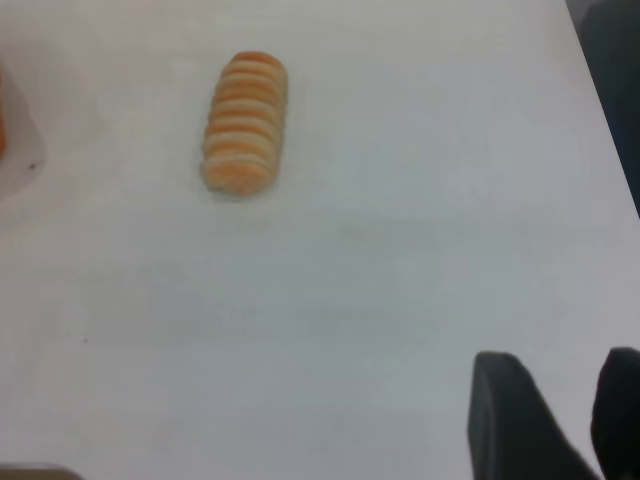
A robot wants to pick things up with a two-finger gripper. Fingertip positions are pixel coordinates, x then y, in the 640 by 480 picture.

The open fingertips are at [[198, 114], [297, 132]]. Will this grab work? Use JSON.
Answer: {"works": true}

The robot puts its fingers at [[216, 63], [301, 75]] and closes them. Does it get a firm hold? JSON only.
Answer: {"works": false, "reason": "slips"}

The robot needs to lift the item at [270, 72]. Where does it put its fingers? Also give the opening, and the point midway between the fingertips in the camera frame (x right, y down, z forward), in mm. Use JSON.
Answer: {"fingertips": [[198, 126], [295, 134]], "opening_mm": 85, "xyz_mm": [-59, -101, 534]}

